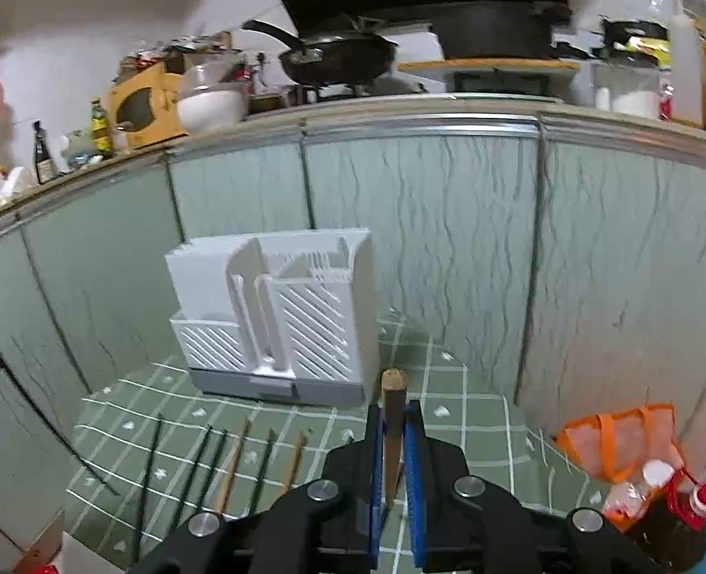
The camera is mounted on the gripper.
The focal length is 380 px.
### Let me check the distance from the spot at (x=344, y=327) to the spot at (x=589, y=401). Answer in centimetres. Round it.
60 cm.

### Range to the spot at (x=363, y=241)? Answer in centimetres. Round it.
38 cm.

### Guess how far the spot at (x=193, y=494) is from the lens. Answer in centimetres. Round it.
32 cm.

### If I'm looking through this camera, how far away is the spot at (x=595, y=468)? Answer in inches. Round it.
20 in.

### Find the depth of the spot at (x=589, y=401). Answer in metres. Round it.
0.65 m.

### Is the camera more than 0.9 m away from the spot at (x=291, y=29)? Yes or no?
Yes.

